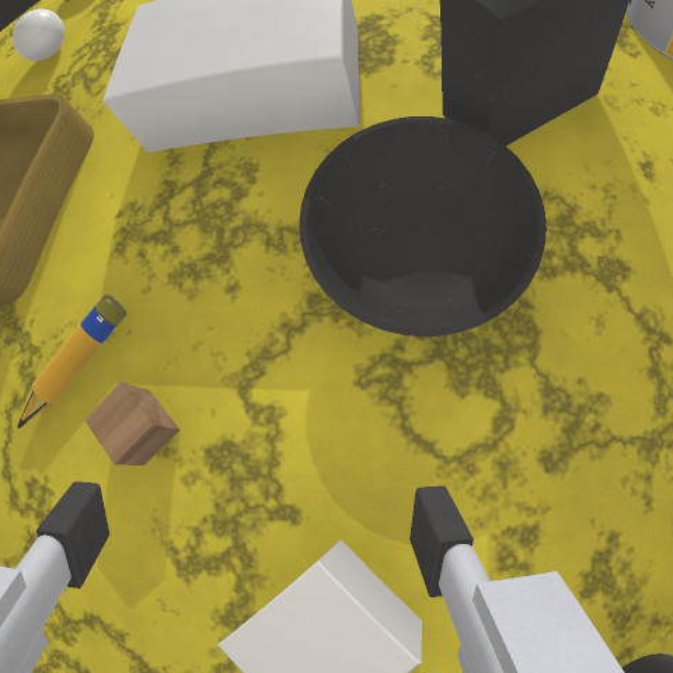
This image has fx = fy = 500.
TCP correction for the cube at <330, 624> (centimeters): 2 right; 4 down
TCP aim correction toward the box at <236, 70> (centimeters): 2 left; 14 up
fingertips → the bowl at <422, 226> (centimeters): 14
